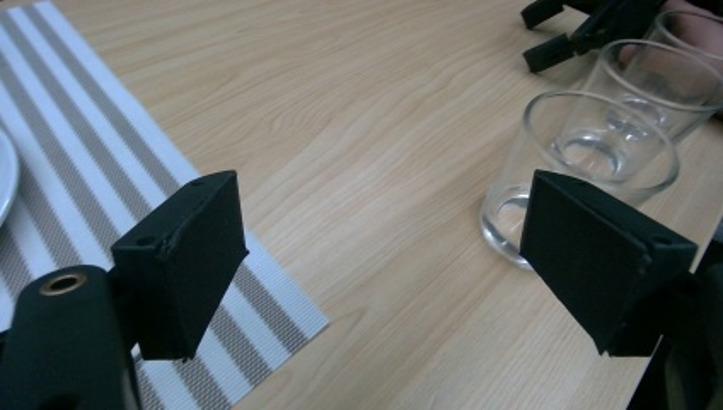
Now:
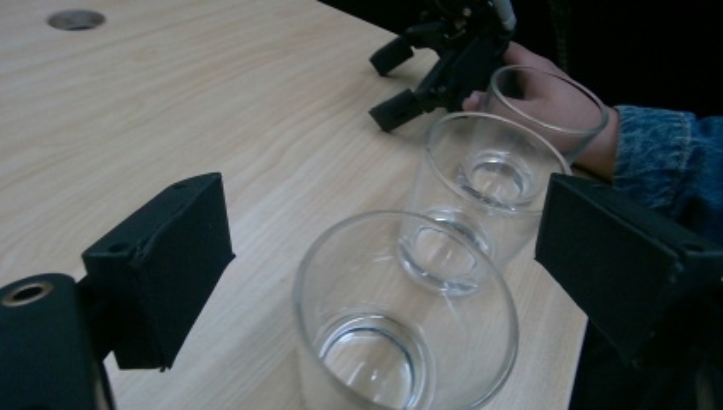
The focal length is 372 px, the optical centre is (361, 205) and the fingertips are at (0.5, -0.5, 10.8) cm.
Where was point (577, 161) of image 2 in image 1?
[718, 112]
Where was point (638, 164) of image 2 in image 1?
out of view
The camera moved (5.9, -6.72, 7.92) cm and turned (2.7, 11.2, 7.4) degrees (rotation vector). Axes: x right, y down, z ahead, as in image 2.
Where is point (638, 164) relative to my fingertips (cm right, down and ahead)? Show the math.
Same point in image 1: out of view, so can't triangulate
Depth ≈ 27.0 cm
Right of the camera ≈ 20.4 cm
Down from the camera ≈ -3.0 cm
From the fingertips = (right, down, depth) - fingertips = (20.4, -3.0, 27.0) - (0.5, -0.5, 10.8) = (19.9, -2.5, 16.2) cm
Between the fingers? no
